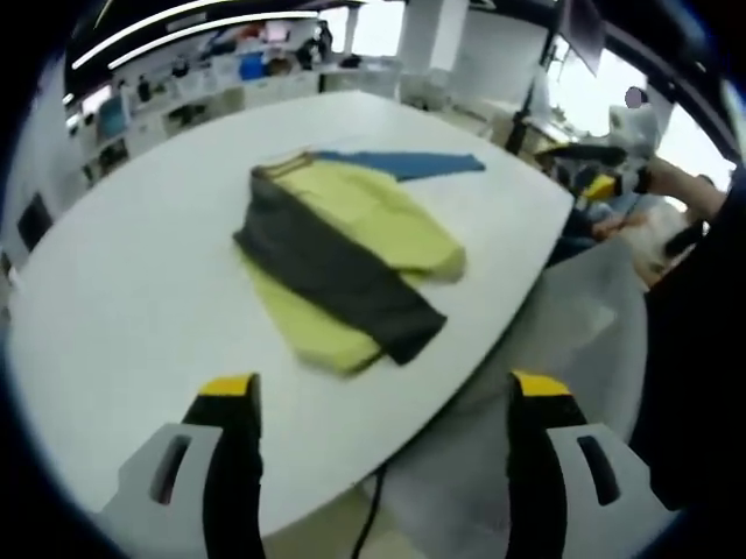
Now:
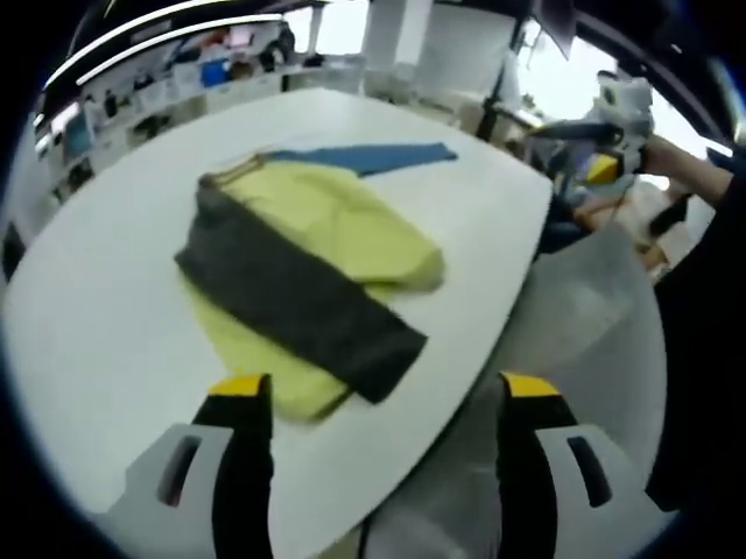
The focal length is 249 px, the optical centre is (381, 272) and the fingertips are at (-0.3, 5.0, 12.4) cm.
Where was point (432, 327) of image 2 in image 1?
[452, 310]
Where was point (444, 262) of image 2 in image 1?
[466, 259]
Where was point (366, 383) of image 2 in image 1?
[395, 348]
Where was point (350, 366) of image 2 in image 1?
[382, 333]
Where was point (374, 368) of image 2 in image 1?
[402, 337]
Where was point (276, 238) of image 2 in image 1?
[326, 228]
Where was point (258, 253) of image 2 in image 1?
[310, 239]
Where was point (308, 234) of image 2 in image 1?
[353, 227]
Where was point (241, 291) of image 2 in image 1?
[296, 268]
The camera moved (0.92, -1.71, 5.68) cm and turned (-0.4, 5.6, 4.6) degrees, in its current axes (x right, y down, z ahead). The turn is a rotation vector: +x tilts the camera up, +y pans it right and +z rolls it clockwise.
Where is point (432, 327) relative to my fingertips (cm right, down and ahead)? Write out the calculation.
In image 1: (452, 310)
Lens distortion: small
With the camera's turn undone = (452, 310) rotated by (0.4, -5.6, -4.6) degrees = (429, 303)
Shift in y = 303 − 327 = -24 px
Pixels from centre = 303 − 272 = 31 px
Depth = (focal length × move down − pixels from centre × move ahead) ÷ shift = (249 × (-1.71) − 31 × 5.68) ÷ (-24) = (-425.79 − 176.08) ÷ (-24) = -601.87 ÷ (-24) = 25.1 cm
Right of the camera ≈ 5.3 cm
Down from the camera ≈ 5.8 cm
Offset = (right, down, depth) − fingertips = (5.3, 5.8, 25.1) − (-0.3, 5.0, 12.4) = (5.6, 0.8, 12.7) cm
Is that point where the fingertips would close? no
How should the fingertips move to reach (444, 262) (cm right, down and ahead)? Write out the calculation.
In image 1: (466, 259)
Lens distortion: too large to triangulate
Depth ≈ 28.2 cm
Right of the camera ≈ 7.3 cm
Down from the camera ≈ -1.2 cm
Offset = (right, down, depth) − fingertips = (7.3, -1.2, 28.2) − (-0.3, 5.0, 12.4) = (7.6, -6.2, 15.8) cm
Is that point where the fingertips would close? no
